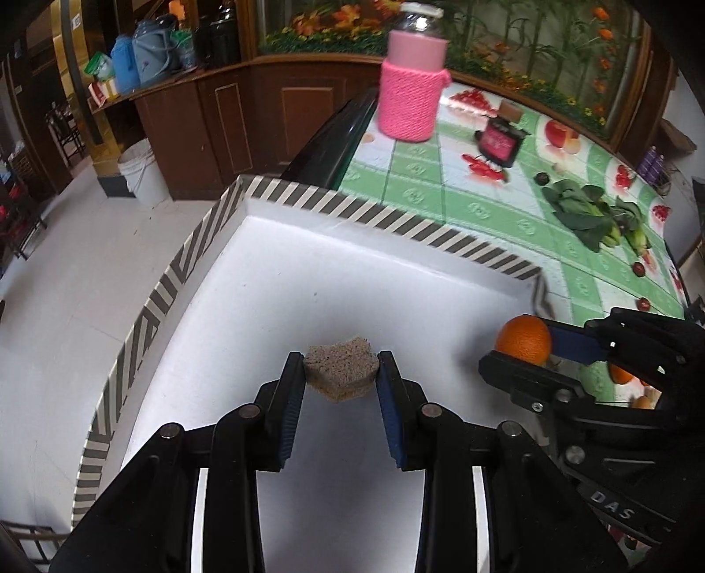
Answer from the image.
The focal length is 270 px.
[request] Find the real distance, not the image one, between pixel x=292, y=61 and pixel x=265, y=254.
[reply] 110.8 centimetres
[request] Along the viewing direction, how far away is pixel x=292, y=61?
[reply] 80.0 centimetres
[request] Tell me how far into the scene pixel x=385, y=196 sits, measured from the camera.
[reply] 23.6 centimetres
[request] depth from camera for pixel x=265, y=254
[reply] 17.3 centimetres
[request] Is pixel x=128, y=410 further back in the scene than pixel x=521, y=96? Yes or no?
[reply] no
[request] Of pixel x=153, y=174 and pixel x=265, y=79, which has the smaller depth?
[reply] pixel x=265, y=79
